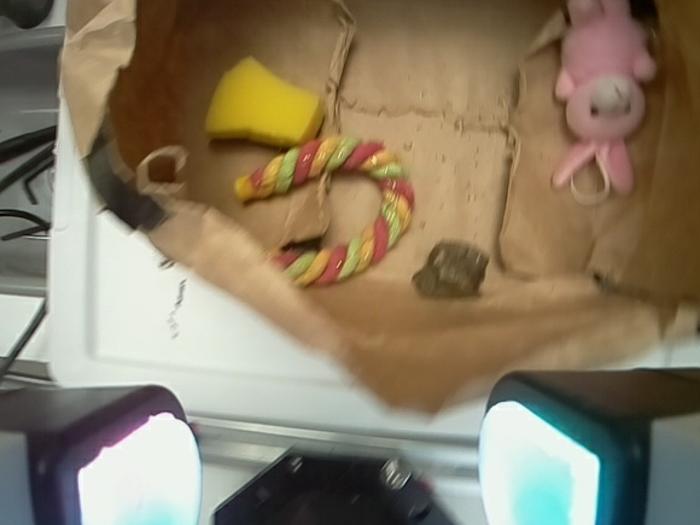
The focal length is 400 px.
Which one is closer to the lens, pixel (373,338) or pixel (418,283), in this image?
pixel (373,338)
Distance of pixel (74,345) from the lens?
253 mm
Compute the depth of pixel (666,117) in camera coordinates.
213 mm
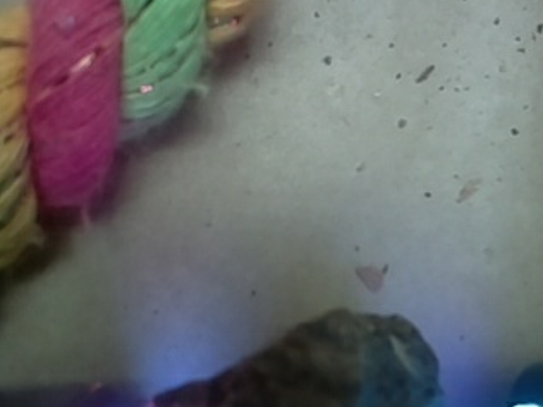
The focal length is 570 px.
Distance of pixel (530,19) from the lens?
78 mm
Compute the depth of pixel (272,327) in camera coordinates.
80 mm
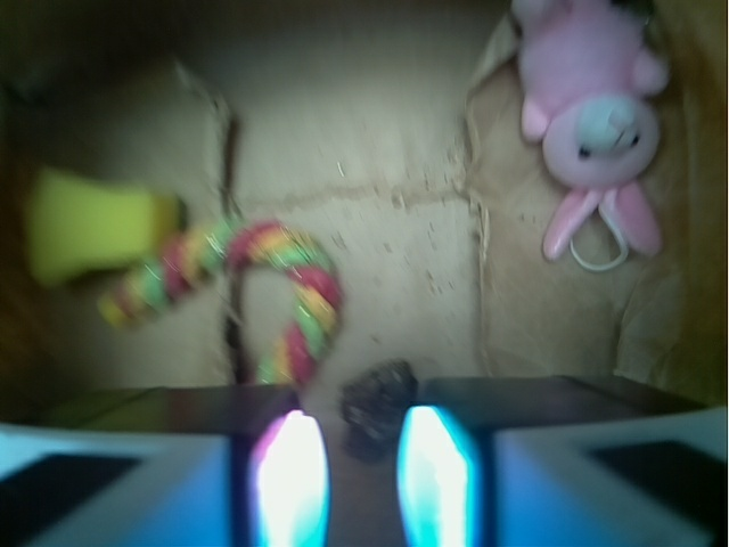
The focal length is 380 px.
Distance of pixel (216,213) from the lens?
168 mm
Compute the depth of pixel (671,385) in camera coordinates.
128 mm
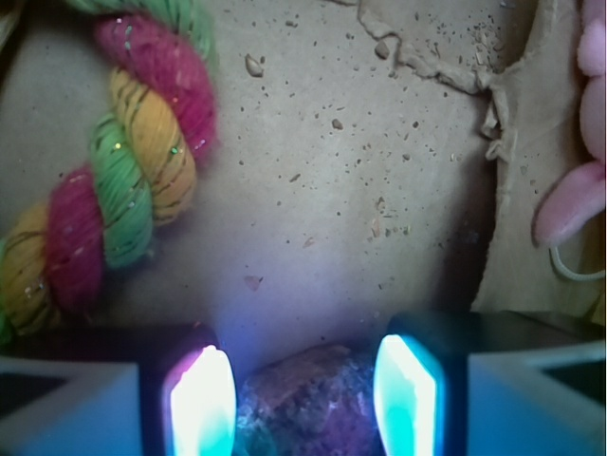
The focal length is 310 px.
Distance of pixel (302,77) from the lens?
78 mm
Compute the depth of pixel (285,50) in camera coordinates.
76 mm
